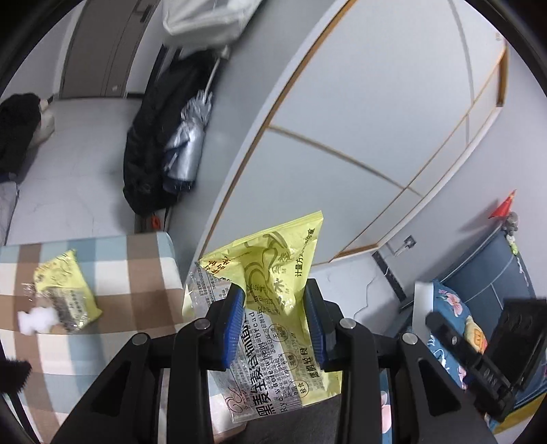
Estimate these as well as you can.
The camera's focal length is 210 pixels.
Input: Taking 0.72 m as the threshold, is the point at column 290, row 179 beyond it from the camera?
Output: no
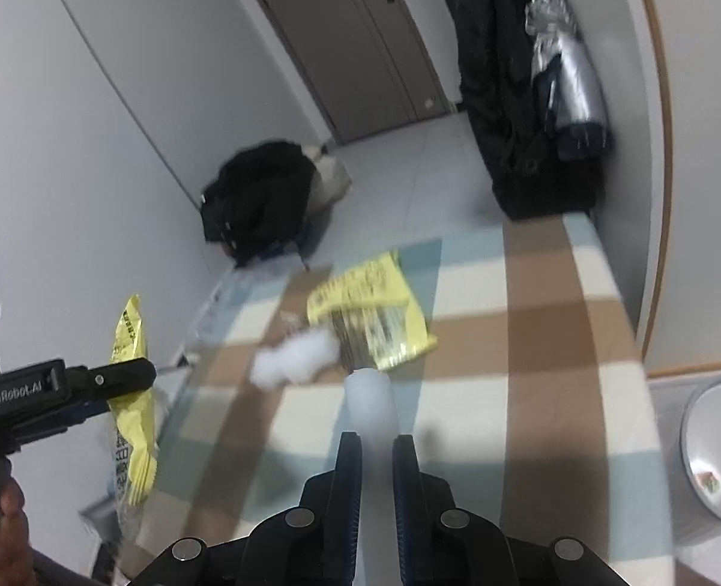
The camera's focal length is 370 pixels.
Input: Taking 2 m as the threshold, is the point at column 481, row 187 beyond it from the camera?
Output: no
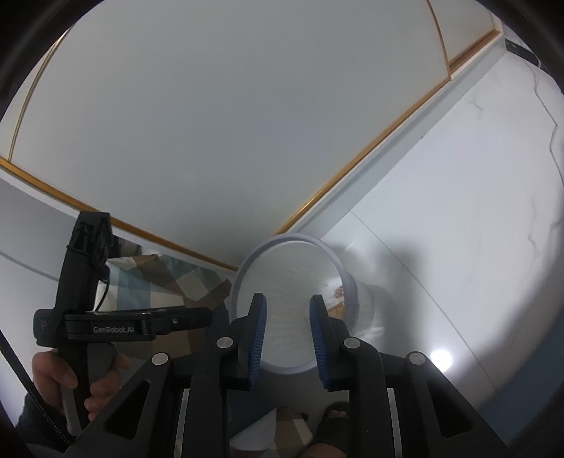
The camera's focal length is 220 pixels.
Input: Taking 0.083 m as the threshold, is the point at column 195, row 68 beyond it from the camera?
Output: yes
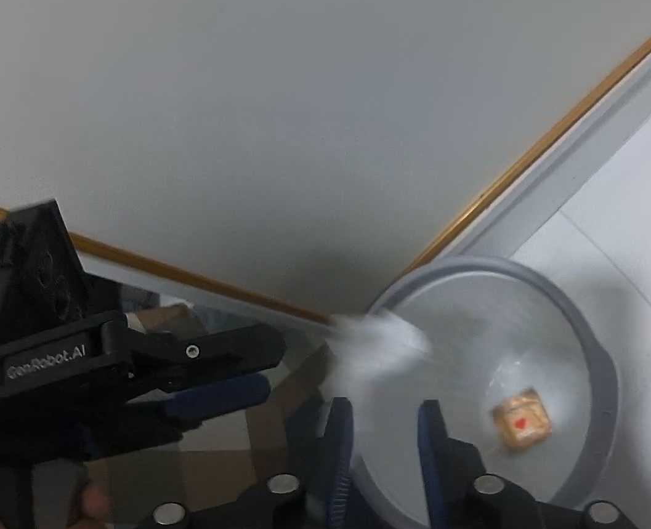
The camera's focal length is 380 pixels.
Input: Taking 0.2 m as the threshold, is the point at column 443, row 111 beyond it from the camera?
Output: yes
